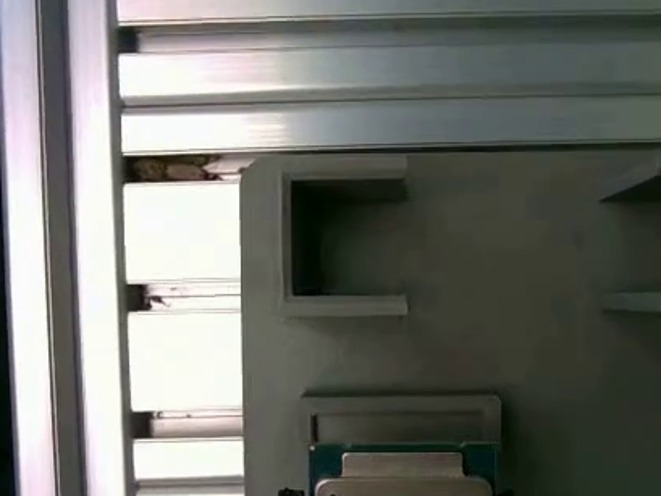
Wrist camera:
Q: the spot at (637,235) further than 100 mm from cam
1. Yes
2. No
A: 1
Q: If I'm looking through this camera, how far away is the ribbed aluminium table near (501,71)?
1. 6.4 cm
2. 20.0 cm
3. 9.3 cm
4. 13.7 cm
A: 2
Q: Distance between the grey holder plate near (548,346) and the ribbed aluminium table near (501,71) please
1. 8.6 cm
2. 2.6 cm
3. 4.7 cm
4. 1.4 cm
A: 1
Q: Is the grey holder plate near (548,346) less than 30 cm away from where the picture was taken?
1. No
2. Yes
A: 2
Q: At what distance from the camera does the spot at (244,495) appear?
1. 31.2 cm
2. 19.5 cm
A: 2
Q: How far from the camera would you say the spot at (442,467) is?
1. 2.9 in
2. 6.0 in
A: 2
